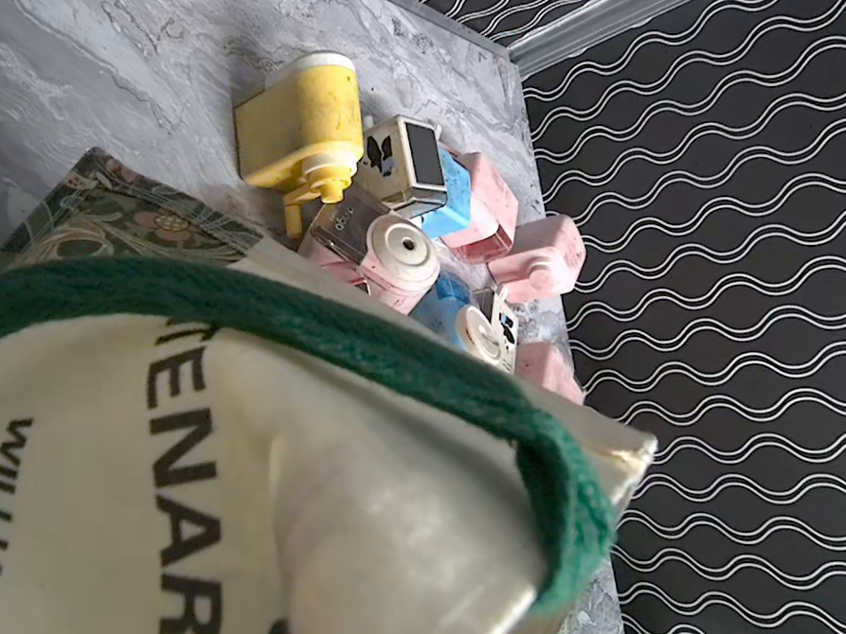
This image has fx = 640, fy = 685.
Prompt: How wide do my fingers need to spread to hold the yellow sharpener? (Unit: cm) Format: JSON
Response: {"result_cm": 8.9}

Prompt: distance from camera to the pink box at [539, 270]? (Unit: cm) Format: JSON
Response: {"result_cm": 64.2}

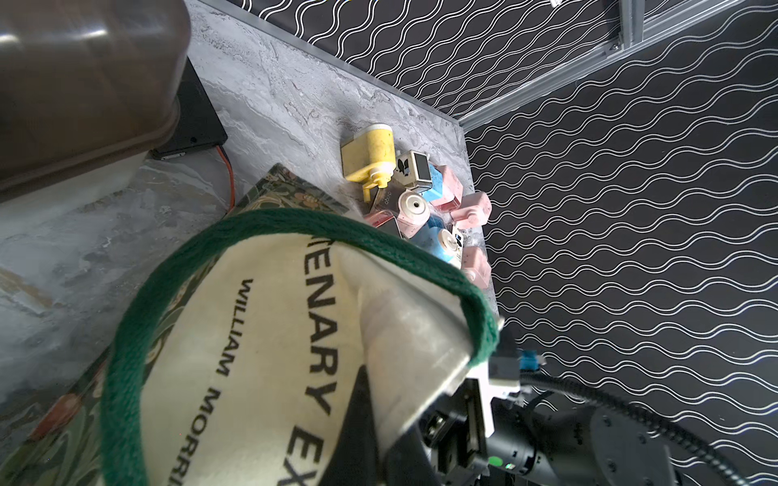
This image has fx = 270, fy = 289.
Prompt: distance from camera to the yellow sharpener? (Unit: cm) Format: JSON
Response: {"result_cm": 40.0}

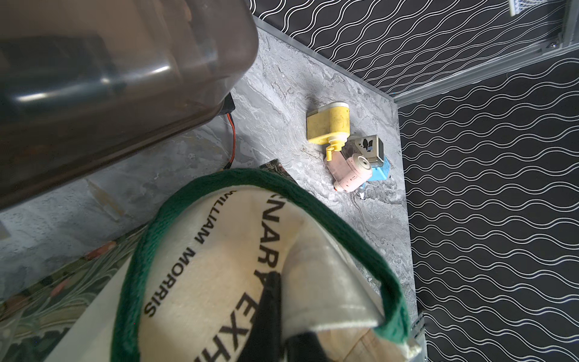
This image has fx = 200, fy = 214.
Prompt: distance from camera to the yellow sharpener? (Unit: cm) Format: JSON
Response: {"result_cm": 39.5}

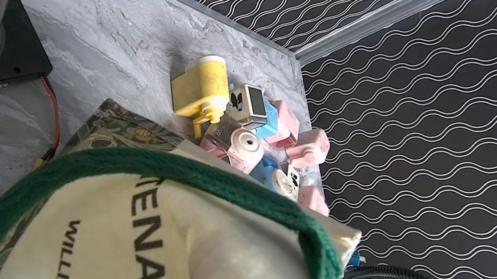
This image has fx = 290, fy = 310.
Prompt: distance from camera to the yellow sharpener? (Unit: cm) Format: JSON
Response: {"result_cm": 40.4}

